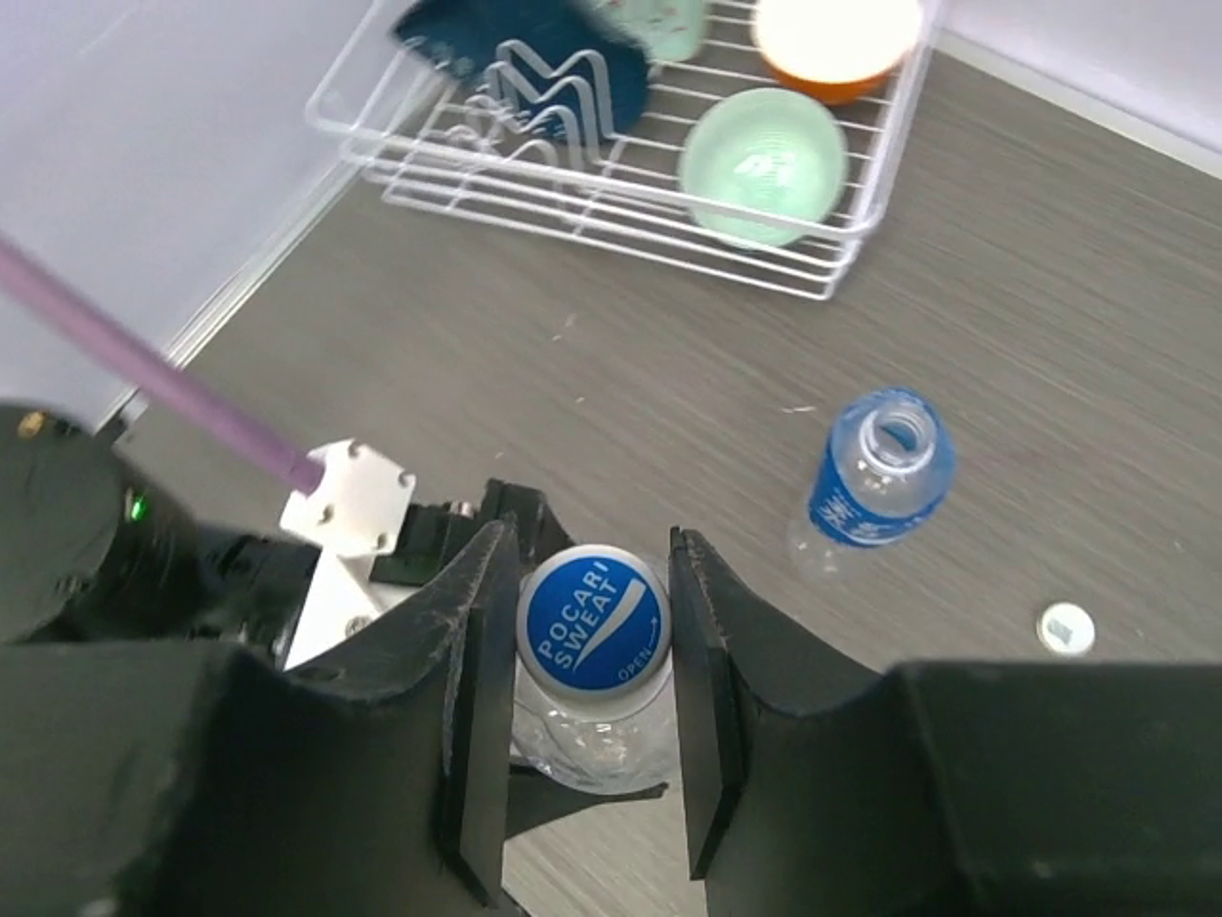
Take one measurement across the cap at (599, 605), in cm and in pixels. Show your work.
True size ≈ 2.8 cm
Edges: (574, 707), (613, 549)
Size in pixels = √((613 - 574)² + (707 - 549)²) = 163 px
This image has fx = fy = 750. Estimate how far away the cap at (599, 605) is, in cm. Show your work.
Distance = focal length × true size / size in pixels = 750 × 2.8 / 163 = 12.9 cm
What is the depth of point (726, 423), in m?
0.539
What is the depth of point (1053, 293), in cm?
53.4
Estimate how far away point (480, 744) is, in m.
0.098
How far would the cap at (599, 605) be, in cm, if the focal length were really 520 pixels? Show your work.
Distance = focal length × true size / size in pixels = 520 × 2.8 / 163 = 8.9 cm
